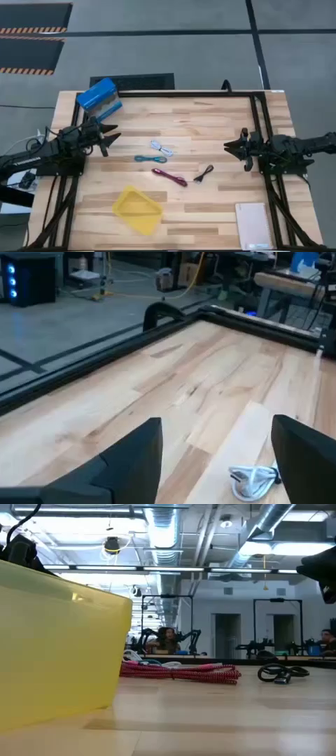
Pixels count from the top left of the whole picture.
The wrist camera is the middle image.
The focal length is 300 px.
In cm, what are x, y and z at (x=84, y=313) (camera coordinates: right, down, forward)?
(-90.6, -69.6, 328.3)

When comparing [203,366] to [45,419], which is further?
[203,366]

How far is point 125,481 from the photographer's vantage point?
65 millimetres

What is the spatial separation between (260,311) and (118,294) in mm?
2586

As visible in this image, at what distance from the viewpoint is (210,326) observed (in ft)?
2.48

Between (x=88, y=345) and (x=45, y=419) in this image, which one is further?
(x=88, y=345)

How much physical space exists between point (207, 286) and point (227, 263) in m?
0.61

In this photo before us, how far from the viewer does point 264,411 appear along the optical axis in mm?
428

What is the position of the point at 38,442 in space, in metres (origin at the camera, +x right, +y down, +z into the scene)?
(-0.135, 0.067, 0.320)

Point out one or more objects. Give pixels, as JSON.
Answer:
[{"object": "white-blue cable", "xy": [256, 481]}]

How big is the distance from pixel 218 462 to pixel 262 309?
6.305 ft

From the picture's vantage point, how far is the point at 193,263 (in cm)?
478.9

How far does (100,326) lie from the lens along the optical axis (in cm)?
300.7

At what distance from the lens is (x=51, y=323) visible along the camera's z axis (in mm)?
2943

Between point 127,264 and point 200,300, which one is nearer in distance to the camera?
point 200,300

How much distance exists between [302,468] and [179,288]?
4.95 metres

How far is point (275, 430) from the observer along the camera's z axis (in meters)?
0.10

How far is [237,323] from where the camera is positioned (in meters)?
0.76
